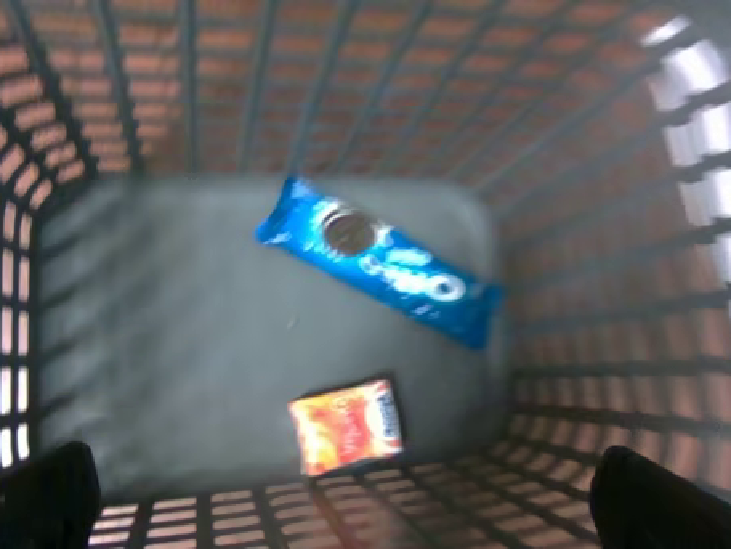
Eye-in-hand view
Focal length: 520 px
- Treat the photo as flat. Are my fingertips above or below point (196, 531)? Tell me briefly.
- The fingertips appear above point (196, 531) in the photo.
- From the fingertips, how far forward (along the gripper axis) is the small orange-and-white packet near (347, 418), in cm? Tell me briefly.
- Approx. 22.1 centimeters.
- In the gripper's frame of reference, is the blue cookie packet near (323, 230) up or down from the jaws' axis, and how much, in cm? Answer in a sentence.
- In the end effector's frame, the vertical correction needed to align with the blue cookie packet near (323, 230) is 6.2 centimeters down.
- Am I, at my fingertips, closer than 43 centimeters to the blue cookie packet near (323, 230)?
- Yes.
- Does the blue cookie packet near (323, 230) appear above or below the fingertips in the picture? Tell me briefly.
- The blue cookie packet near (323, 230) appears above the fingertips in the picture.
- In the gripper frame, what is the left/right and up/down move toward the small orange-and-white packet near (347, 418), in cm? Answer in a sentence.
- Move 0.4 centimeters to the right and 17.2 centimeters down.
